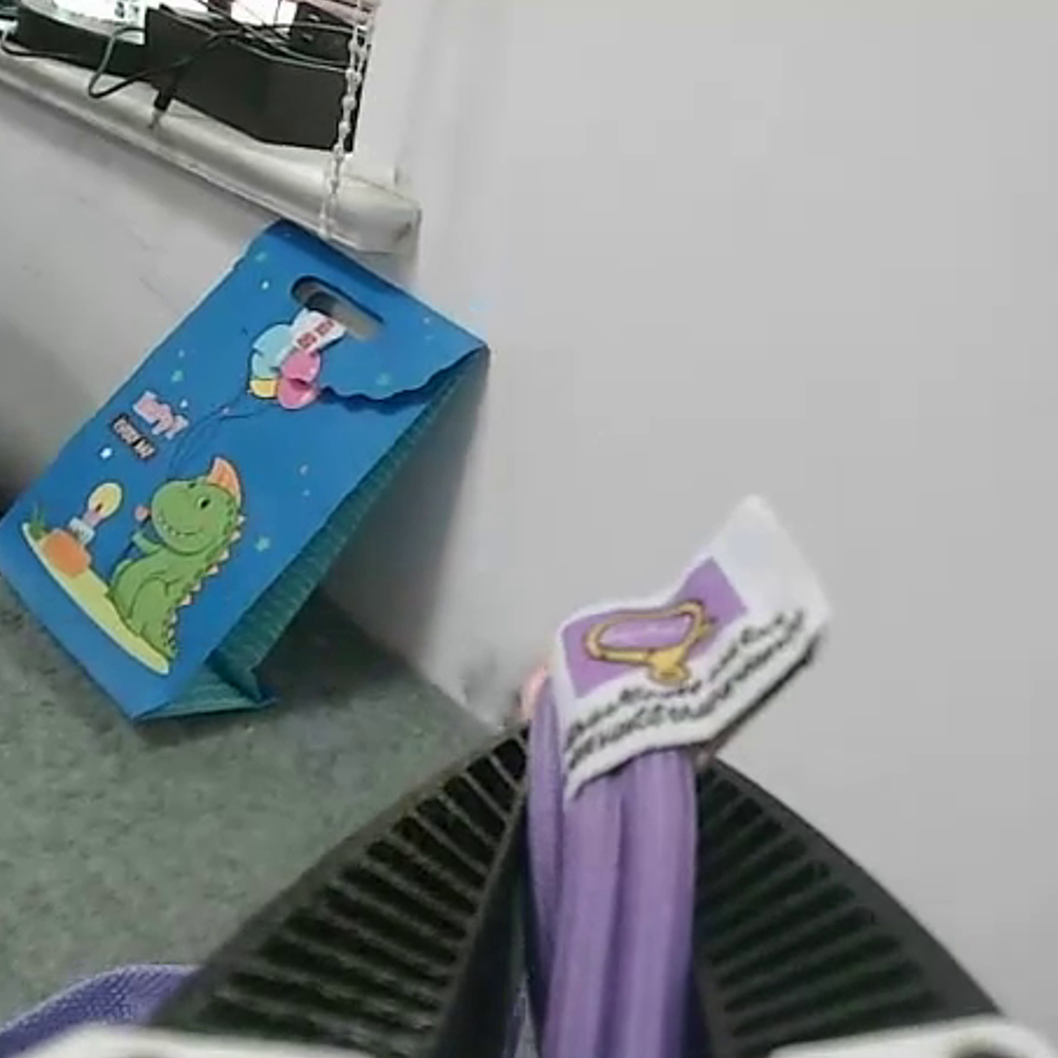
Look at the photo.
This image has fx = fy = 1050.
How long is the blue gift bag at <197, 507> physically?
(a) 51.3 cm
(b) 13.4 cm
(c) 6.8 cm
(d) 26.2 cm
(d) 26.2 cm
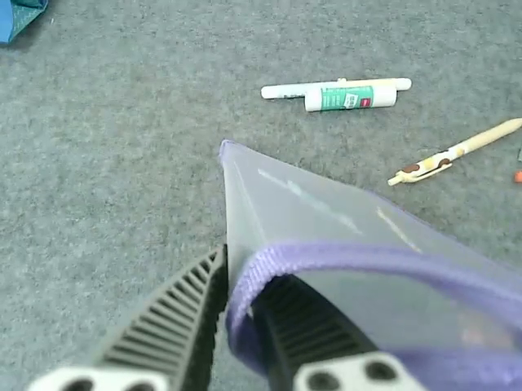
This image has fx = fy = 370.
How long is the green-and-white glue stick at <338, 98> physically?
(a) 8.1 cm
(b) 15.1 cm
(a) 8.1 cm
